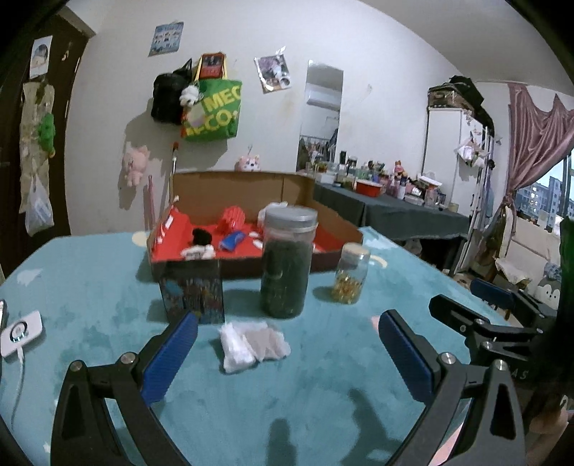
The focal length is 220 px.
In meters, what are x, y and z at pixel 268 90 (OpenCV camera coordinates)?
(-0.122, -1.024, 1.150)

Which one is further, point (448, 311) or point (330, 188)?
point (330, 188)

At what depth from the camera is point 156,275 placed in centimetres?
27.9

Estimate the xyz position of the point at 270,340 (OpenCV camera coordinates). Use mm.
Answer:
(-17, 93, 209)

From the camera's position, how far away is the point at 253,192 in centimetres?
53.0

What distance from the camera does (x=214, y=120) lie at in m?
0.98

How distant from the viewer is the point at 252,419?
0.438 ft

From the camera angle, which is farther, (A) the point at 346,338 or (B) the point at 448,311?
(A) the point at 346,338

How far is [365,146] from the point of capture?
151.8cm

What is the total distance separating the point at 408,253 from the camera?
0.49m

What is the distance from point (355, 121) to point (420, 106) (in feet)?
2.85

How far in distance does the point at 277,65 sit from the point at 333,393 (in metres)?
1.63

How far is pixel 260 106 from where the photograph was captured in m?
1.19

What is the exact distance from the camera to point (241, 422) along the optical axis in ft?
0.42

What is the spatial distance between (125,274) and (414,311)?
18.00 inches

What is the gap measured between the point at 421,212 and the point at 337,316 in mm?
1097

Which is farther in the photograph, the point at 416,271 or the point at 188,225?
the point at 188,225
